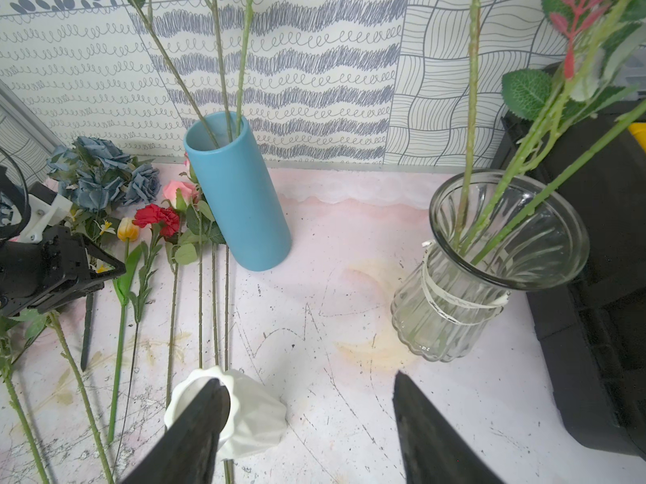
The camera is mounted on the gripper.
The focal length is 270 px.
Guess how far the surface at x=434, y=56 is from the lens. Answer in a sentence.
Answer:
The depth is 15.8 inches.
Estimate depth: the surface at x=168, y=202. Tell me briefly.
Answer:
Maybe 20.5 inches.
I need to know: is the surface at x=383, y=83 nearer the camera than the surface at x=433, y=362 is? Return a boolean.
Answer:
false
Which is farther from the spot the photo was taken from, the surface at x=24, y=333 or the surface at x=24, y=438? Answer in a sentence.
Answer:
The more distant is the surface at x=24, y=333.
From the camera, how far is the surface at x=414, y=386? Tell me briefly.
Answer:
3.5 inches.
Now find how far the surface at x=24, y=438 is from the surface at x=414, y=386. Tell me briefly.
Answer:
Around 20.3 inches.
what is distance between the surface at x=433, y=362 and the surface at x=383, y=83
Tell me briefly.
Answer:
Around 15.2 inches.
